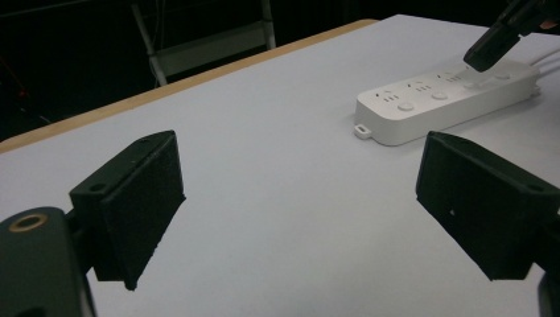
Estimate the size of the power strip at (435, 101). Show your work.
Real size ≈ 20.4 cm
Edge pixels: (355, 126), (537, 71)
Size in the image = √((537 − 355)² + (126 − 71)²) = 190 px
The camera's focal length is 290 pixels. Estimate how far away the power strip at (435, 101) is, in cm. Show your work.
Depth = focal length × real size ÷ size in the image = 290 × 20.4 ÷ 190 = 31.1 cm
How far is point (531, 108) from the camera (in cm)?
31.0
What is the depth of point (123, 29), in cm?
145.3
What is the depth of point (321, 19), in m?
1.828
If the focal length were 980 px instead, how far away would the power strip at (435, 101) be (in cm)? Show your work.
Depth = focal length × real size ÷ size in the image = 980 × 20.4 ÷ 190 = 105.2 cm
